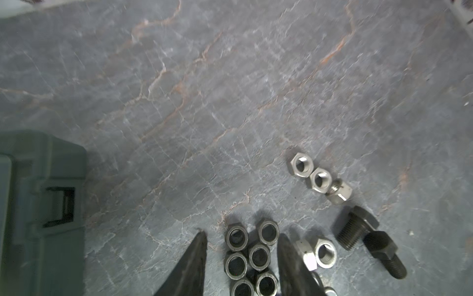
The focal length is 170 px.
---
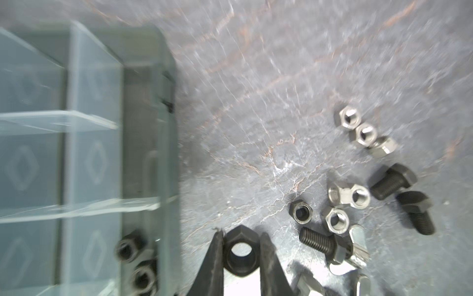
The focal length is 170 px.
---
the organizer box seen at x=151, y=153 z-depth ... 7 inches
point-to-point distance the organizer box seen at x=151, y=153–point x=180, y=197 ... 2 inches
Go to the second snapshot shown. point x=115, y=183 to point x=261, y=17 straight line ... 9 inches
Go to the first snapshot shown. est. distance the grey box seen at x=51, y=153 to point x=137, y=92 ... 3 inches
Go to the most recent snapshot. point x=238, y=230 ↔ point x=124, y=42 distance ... 7 inches
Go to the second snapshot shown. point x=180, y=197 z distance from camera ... 7 inches
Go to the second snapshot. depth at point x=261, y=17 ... 8 inches
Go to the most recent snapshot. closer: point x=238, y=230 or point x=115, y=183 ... point x=238, y=230
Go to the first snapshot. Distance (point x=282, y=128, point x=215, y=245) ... 5 inches
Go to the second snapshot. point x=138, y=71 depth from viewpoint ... 7 inches
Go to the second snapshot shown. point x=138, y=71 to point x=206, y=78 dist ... 3 inches
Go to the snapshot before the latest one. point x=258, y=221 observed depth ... 7 inches
